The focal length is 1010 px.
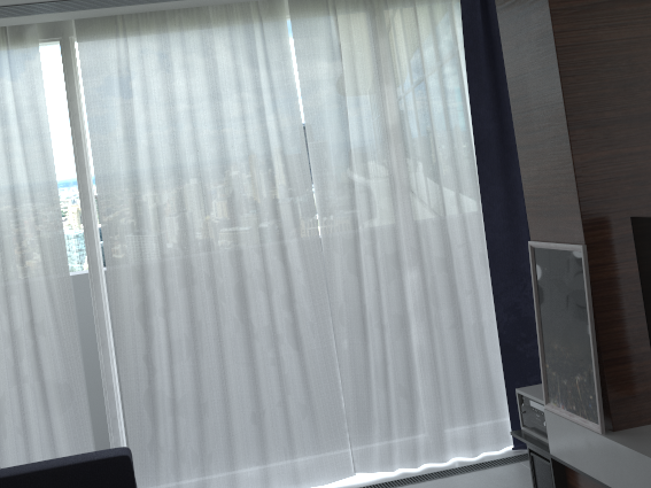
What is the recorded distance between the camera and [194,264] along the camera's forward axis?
5.22 meters

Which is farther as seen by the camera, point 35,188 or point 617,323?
point 35,188

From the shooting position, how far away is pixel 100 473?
457cm

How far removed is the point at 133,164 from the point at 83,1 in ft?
2.93

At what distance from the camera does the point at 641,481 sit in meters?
3.64

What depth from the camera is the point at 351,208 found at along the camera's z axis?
5.33 m

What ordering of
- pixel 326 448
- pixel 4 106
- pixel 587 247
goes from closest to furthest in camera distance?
pixel 587 247, pixel 4 106, pixel 326 448

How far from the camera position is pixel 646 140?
3899mm

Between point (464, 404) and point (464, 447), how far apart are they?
0.23m

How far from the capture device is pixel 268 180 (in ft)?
17.3

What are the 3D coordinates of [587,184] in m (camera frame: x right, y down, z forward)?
(0.99, -0.23, 3.85)

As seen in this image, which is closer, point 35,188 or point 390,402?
point 35,188

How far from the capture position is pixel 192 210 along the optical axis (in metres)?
5.24

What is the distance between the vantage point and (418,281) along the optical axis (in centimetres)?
549

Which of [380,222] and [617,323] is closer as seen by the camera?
[617,323]

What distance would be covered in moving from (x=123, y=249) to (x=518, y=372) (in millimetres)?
2213

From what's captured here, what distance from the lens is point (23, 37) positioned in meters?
5.04

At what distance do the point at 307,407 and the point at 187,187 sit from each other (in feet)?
4.22

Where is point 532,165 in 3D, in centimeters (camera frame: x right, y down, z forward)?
(85, -32, 420)

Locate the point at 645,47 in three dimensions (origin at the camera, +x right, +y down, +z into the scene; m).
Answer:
(1.24, -0.76, 3.89)

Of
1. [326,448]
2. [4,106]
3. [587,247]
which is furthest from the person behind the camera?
[326,448]

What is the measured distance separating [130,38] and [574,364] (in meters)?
2.73

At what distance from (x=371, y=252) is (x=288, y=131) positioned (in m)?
0.78
